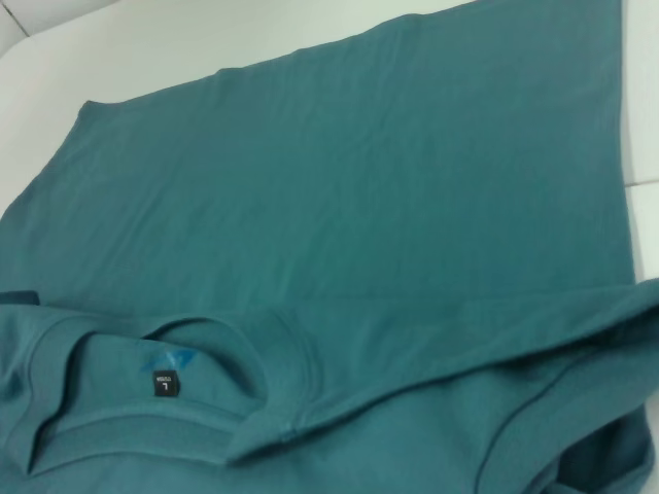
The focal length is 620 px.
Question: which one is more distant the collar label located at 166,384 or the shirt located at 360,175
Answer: the shirt

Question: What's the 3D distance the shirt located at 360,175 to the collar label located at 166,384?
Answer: approximately 18.6 centimetres

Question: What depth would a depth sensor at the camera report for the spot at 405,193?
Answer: approximately 40.7 centimetres

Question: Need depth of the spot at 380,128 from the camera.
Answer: approximately 46.1 centimetres

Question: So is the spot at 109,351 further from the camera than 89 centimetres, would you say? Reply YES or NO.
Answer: NO

